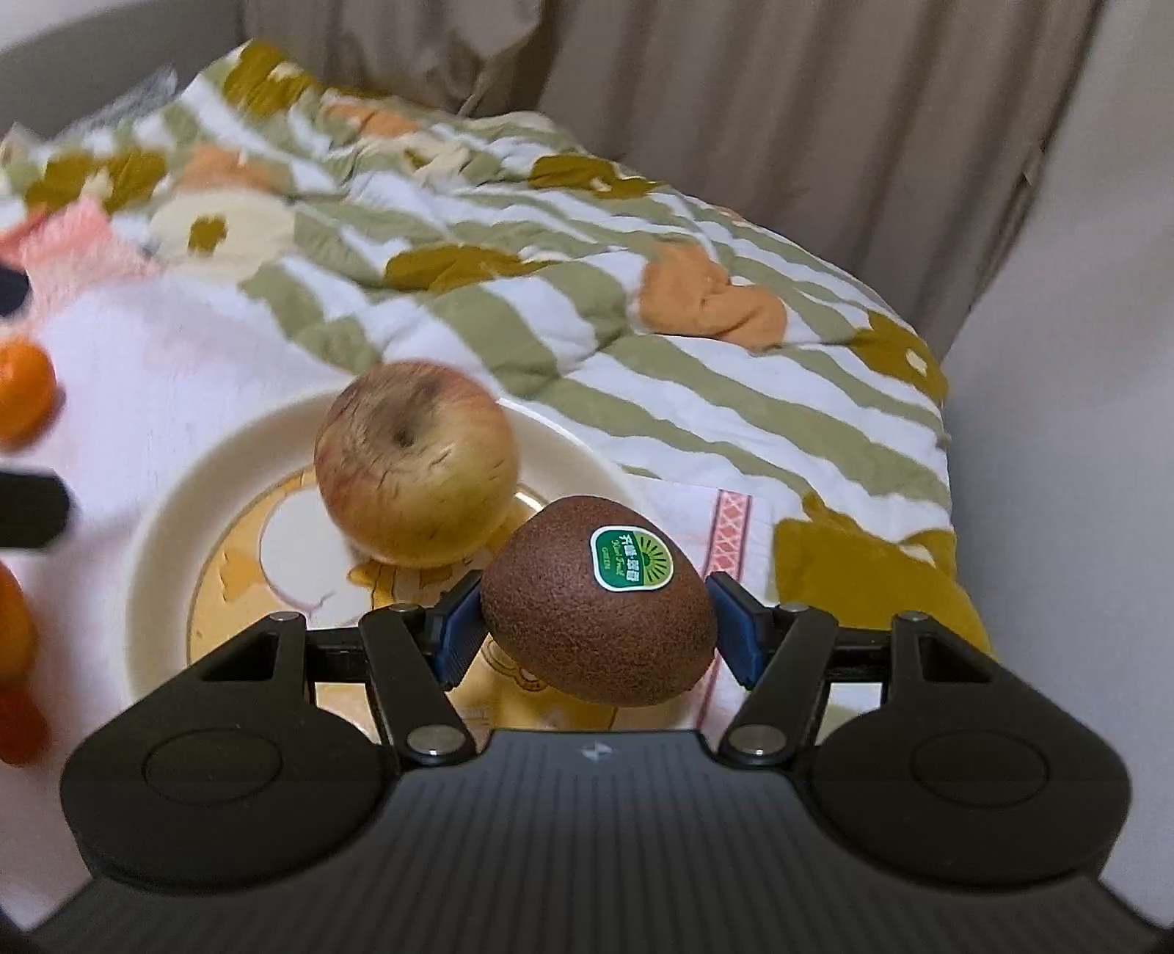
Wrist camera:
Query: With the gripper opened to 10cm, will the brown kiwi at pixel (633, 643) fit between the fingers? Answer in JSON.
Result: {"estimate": true}
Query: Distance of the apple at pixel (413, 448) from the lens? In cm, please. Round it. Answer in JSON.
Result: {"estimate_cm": 17}
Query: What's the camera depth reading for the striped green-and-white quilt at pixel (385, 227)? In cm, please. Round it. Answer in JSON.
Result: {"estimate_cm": 69}
